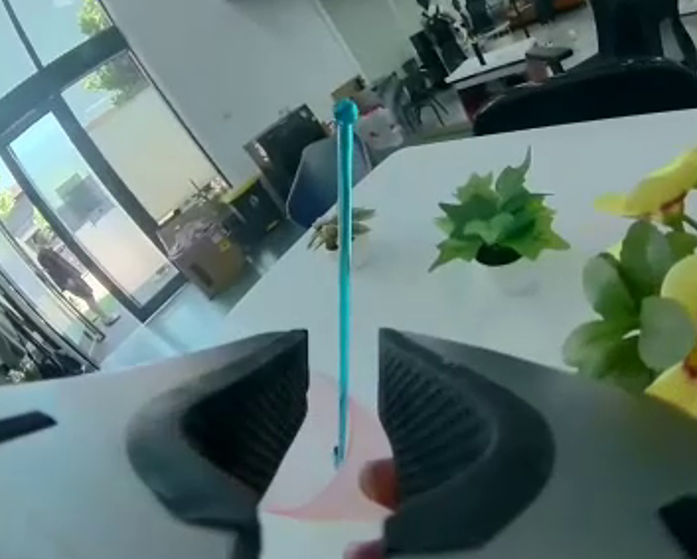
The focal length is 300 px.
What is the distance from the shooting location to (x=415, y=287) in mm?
329

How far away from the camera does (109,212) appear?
2349mm

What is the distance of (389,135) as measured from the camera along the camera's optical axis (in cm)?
265.1

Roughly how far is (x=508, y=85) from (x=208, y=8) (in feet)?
9.642

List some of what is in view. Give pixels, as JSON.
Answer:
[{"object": "stick", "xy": [344, 259]}, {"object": "cup", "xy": [312, 488]}]

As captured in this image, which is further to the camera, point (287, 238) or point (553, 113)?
point (287, 238)

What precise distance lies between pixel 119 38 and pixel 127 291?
99.36 inches

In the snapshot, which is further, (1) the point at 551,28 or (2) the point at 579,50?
(1) the point at 551,28

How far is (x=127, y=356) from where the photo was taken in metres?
2.493

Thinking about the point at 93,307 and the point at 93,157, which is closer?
the point at 93,157

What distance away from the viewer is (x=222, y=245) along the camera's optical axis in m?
2.296

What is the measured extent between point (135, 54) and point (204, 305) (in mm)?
2461

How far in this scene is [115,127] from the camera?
2.127 meters

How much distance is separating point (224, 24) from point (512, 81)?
109.89 inches

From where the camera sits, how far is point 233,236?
2.784 meters

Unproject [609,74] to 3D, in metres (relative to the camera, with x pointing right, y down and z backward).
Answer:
(0.370, -0.251, -0.267)

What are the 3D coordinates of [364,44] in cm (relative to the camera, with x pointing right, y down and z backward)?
(22.4, -297.7, -303.4)

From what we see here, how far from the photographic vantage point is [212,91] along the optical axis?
236.1 cm
